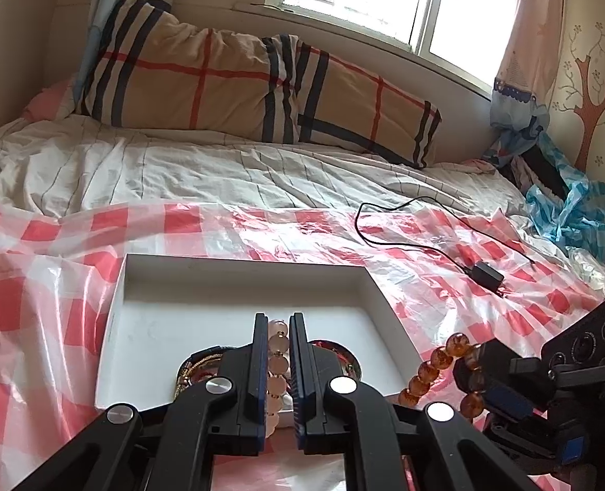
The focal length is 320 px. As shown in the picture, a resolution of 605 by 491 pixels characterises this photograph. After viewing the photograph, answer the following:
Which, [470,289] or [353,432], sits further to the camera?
[470,289]

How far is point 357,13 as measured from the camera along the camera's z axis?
3.616 ft

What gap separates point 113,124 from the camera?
2.349 feet

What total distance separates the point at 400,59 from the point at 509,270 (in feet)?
2.87

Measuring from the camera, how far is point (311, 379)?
0.271 feet

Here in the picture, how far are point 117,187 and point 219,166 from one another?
257 millimetres

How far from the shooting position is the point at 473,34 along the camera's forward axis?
3.673 feet

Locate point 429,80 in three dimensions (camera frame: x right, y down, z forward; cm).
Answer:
(53.0, -66.3, 109.8)

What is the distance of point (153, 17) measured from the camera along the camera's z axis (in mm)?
644

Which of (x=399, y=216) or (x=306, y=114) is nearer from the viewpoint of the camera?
(x=399, y=216)

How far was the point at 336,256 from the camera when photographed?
485 mm

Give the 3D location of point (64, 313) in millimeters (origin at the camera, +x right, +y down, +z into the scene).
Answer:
(-216, 64, 227)

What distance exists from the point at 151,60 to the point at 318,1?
798 mm

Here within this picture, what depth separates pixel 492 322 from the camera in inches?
15.69

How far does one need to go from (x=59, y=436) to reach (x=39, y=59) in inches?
45.98

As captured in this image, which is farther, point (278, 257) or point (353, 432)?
point (278, 257)

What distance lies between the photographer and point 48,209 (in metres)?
0.40
